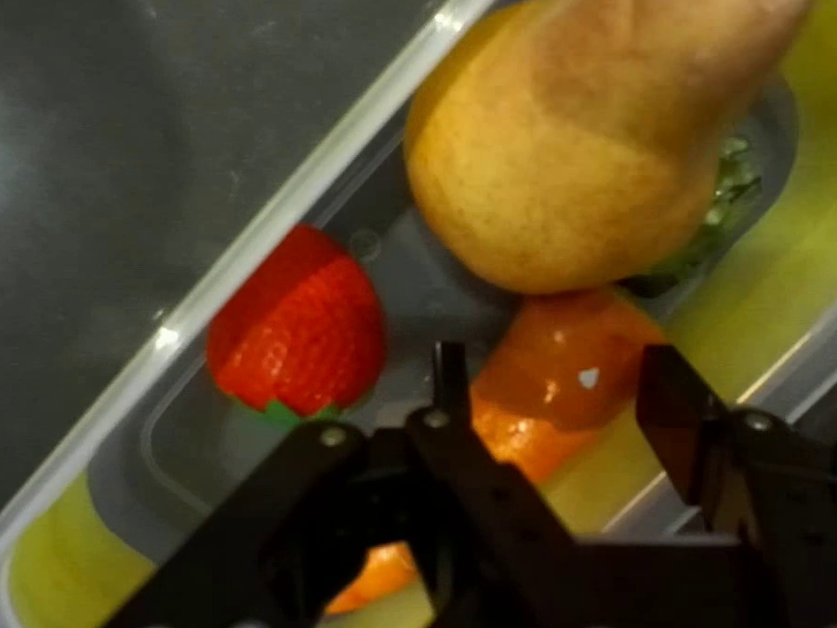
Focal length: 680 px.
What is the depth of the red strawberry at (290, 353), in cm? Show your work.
Physical size: about 4.4 cm
Opposite edges: (246, 404), (363, 273)
Apparent size = sqrt((363 - 246)^2 + (404 - 273)^2) = 176 px
Depth = focal length * physical size / apparent size = 680 * 4.4 / 176 = 17.0 cm
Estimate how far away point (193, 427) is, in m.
0.204
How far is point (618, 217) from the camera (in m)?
0.138
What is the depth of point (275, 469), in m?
0.108
